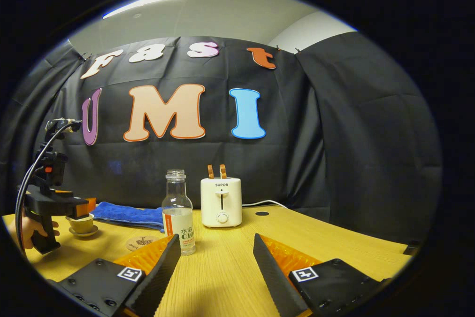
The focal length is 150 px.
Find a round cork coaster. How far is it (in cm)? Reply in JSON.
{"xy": [136, 242], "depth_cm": 30.4}
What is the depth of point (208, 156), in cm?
66.5
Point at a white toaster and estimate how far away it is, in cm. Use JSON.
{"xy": [219, 189], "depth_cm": 43.8}
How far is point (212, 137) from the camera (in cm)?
65.7
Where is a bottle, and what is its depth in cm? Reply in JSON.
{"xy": [178, 219], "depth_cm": 27.0}
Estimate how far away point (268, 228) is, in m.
0.43
